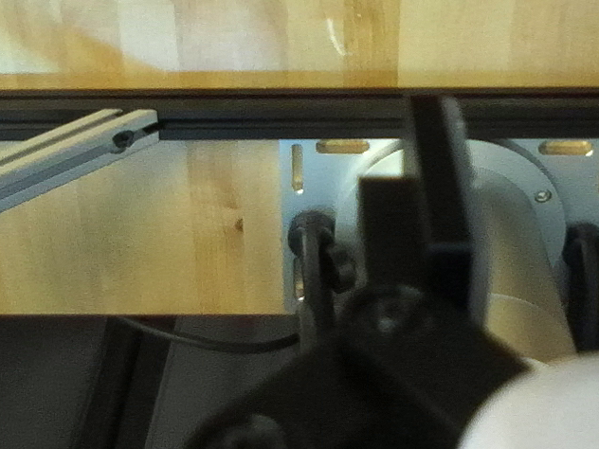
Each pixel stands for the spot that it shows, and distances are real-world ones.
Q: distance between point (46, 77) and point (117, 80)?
Close to 3.7 cm.
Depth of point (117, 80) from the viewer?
Depth: 51.4 cm.
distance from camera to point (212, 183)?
It's 55.0 cm away.
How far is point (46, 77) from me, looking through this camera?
Close to 51.5 cm.
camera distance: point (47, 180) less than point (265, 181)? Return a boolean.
true
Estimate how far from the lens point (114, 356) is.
Roughly 110.4 cm.
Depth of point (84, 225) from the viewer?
About 57.1 cm from the camera.
